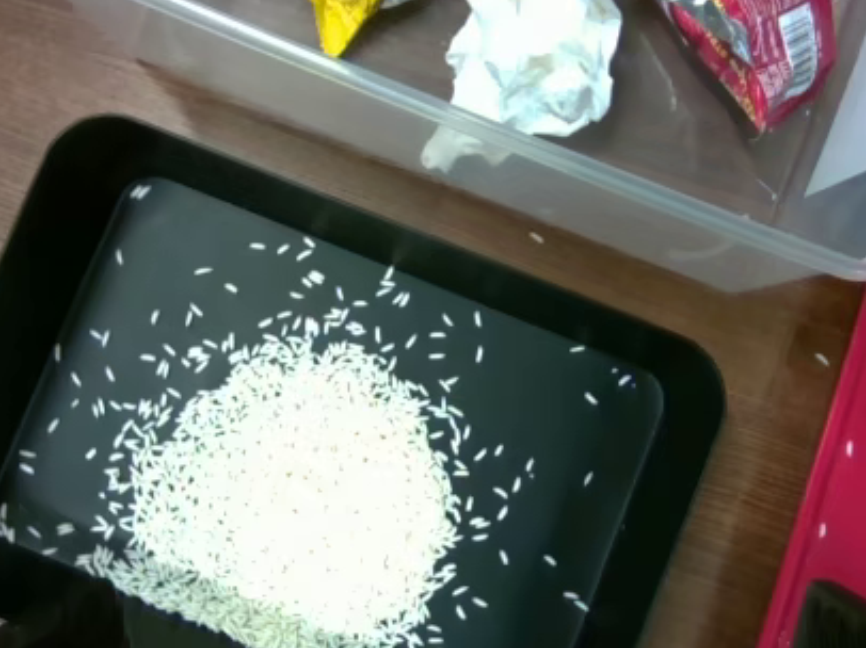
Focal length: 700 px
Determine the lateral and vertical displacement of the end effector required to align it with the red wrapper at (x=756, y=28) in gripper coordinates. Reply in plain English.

Go 10.7 cm right and 7.4 cm up.

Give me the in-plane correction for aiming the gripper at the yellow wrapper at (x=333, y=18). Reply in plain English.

About 5.5 cm left and 7.8 cm up.

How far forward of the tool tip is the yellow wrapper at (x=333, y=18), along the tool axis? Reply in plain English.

Looks like 25.1 cm.

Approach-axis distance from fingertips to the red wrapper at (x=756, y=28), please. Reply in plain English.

Something like 21.2 cm.

